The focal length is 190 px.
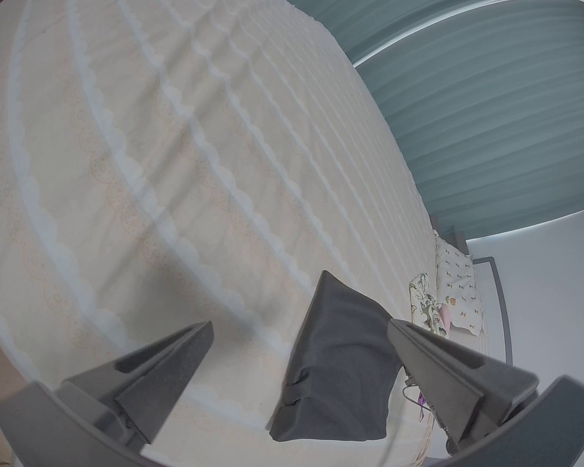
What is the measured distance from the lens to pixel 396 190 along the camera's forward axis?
2.139 ft

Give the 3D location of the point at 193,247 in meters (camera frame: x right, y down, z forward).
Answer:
(-0.080, 0.012, 0.146)

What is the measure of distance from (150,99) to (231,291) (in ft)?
0.649

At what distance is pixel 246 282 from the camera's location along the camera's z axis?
17.3 centimetres

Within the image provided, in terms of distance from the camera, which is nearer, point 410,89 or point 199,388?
point 199,388

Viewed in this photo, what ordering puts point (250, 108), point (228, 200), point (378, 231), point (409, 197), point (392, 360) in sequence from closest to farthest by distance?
point (228, 200)
point (250, 108)
point (392, 360)
point (378, 231)
point (409, 197)

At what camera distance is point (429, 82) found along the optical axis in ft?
2.938

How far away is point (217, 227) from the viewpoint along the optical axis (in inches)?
6.48

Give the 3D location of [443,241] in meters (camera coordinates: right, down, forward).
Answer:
(1.127, 0.066, 1.187)

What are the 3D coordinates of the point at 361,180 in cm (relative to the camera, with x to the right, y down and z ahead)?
(15.7, -12.0, 41.2)

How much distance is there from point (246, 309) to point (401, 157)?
1224mm

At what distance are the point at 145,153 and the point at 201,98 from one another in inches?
3.74

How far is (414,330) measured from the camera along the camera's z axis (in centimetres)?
7.0

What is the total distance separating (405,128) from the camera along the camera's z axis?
118.9cm

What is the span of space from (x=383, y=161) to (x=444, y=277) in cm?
90.6

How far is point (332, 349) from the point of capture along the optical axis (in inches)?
7.78

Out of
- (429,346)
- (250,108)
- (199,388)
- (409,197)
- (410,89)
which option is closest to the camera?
(429,346)

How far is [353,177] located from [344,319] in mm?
286

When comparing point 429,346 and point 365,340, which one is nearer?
point 429,346

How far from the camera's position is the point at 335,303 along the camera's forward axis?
0.750ft

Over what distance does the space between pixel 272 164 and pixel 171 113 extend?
12.6 cm

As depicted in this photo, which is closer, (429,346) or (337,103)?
(429,346)

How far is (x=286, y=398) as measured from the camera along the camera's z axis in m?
0.155
